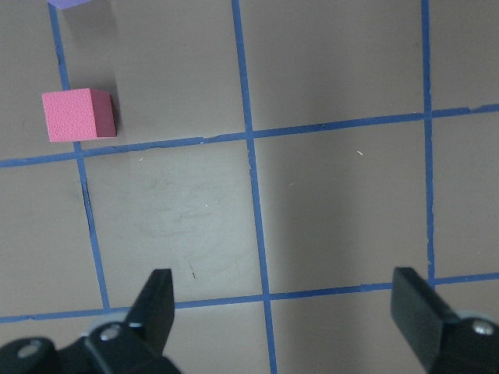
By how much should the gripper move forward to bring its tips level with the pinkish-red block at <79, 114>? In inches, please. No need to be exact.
12 in
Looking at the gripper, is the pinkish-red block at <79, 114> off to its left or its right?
left
